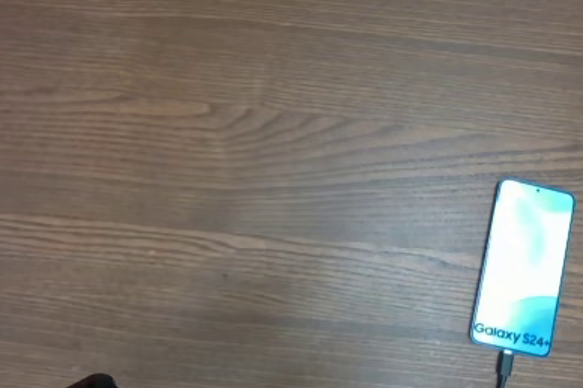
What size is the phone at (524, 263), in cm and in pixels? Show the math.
Physical size ≈ 15.6 cm
Edges: (509, 349), (539, 185)
Apparent size = √((539 − 509)² + (349 − 185)²) = 167 px
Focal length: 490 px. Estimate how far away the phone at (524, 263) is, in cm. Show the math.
Distance from the camera = focal length × physical size ÷ apparent size = 490 × 15.6 ÷ 167 = 45.8 cm
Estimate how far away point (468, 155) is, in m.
0.474
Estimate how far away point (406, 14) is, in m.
0.491
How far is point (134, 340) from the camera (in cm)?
43.0
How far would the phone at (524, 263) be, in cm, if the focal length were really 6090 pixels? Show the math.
Distance from the camera = focal length × physical size ÷ apparent size = 6090 × 15.6 ÷ 167 = 568.9 cm
